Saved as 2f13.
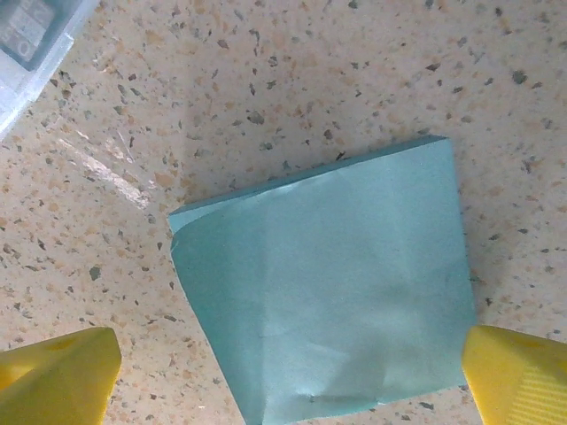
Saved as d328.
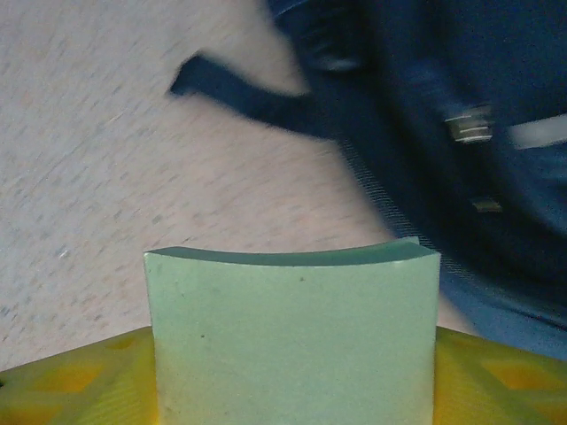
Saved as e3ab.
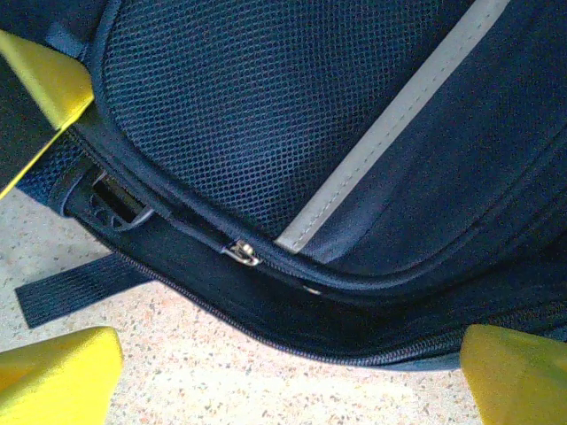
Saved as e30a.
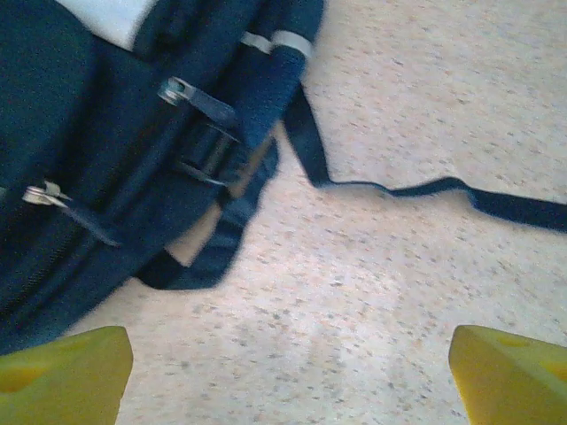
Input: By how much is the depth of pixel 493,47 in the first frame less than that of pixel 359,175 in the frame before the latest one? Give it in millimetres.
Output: 46
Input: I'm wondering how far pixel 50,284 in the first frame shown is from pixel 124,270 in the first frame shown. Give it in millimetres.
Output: 27
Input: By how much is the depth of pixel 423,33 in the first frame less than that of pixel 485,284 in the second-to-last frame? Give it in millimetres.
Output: 58
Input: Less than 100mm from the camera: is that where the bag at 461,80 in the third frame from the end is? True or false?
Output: false
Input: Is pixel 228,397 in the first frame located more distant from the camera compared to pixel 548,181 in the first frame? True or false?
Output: true
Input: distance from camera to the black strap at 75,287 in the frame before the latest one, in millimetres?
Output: 220
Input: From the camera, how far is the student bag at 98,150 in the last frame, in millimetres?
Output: 171
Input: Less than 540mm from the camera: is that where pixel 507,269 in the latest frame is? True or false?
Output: true
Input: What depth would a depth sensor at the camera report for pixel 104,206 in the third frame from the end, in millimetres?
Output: 232
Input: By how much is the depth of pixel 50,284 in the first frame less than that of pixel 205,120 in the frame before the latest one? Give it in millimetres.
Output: 22
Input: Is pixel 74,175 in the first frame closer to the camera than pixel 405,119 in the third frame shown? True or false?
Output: true
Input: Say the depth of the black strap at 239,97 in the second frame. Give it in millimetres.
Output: 224
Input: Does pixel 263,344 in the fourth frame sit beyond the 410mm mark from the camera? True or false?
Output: false
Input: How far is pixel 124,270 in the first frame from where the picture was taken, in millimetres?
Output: 112
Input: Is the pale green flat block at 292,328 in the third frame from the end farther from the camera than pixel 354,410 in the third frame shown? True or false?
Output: false
